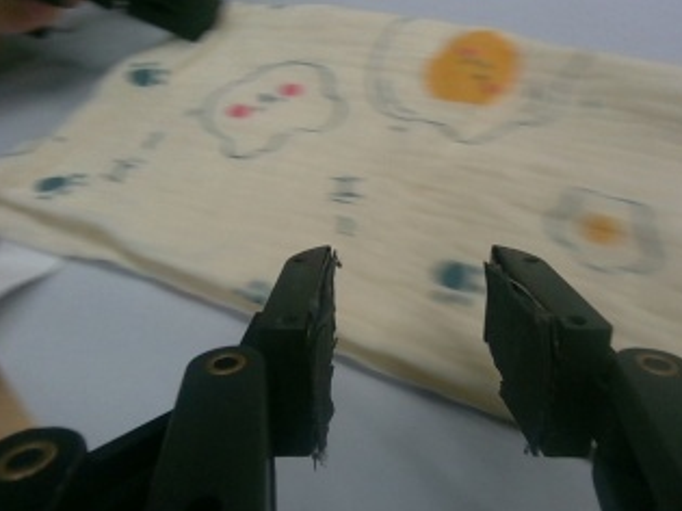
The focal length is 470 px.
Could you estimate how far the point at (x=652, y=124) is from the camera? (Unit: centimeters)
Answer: Roughly 15.6 cm from the viewpoint.
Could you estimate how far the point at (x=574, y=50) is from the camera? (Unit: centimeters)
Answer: Roughly 17.5 cm from the viewpoint.
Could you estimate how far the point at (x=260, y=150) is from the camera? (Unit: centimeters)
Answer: Roughly 19.0 cm from the viewpoint.
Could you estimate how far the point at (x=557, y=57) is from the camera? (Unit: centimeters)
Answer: Roughly 17.7 cm from the viewpoint.
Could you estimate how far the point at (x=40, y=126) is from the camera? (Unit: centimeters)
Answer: Roughly 22.1 cm from the viewpoint.
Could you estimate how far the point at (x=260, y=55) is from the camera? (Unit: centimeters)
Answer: Roughly 22.7 cm from the viewpoint.
